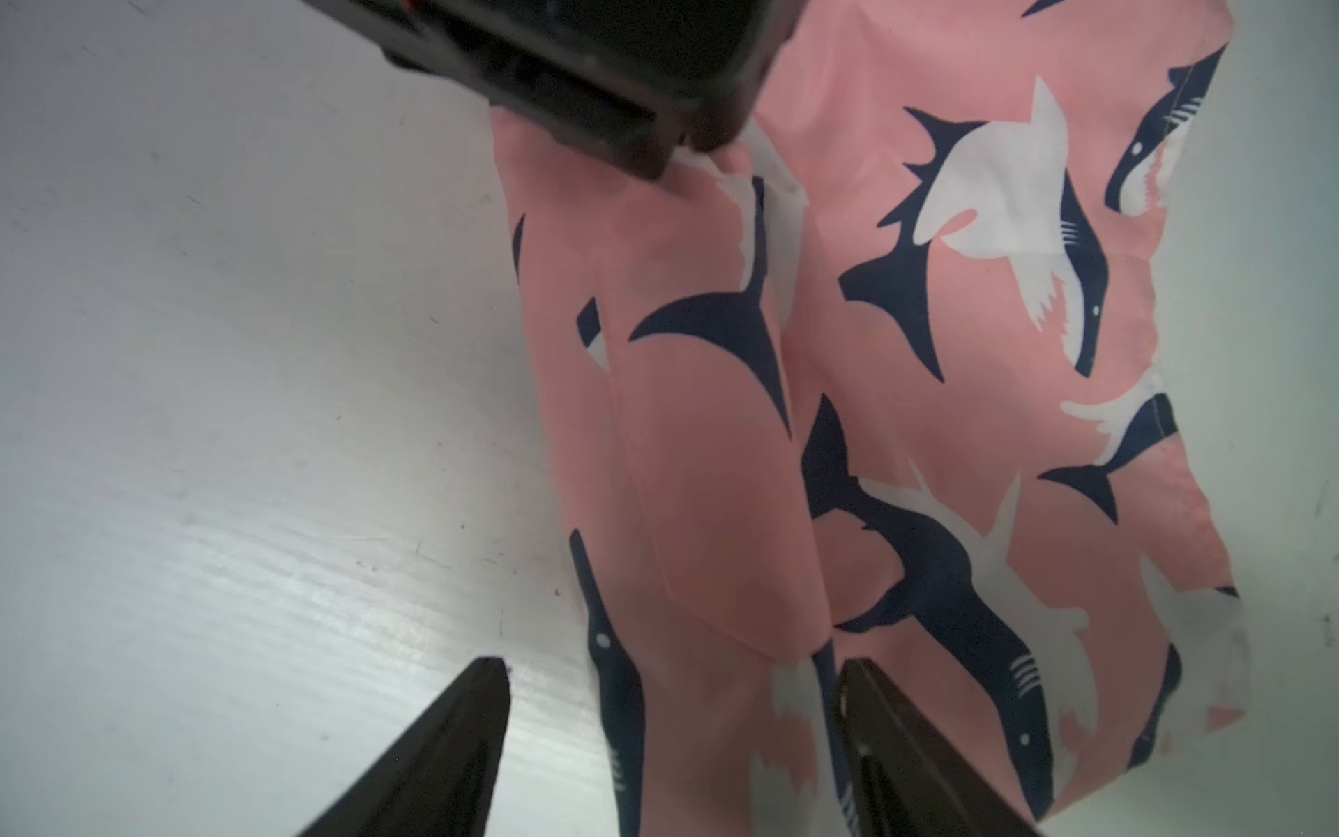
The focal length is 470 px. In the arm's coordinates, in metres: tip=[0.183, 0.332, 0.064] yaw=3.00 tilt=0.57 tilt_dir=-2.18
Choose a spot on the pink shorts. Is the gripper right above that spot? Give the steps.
Pink shorts: at (942, 434)
Spot straight below the gripper: (649, 644)
Gap right in the picture: about 0.124 m
Gap up in the picture: about 0.048 m
Picture right, in the arm's axes = (cos(yaw), sin(yaw)) = (cos(3.00), sin(3.00)) = (-0.990, 0.141)
Picture up, in the arm's axes = (-sin(yaw), cos(yaw)) = (-0.141, -0.990)
Move = gap right * picture right + gap up * picture up = 0.124 * (-0.990, 0.141) + 0.048 * (-0.141, -0.990) = (-0.130, -0.030) m
Goal = tip + move = (0.183, 0.332) + (-0.130, -0.030) = (0.053, 0.302) m
Distance to move = sqrt((-0.130)^2 + (-0.030)^2) = 0.133 m
Lined up (within 0.02 m)? 0.133 >= 0.02, so no
